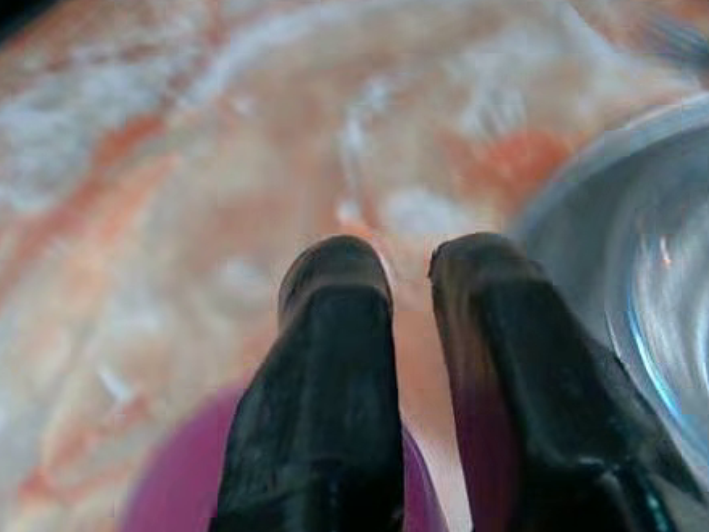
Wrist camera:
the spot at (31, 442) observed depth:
265 millimeters
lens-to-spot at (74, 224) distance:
361 millimeters
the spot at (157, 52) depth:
472 millimeters
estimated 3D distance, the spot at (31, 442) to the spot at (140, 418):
53 millimeters
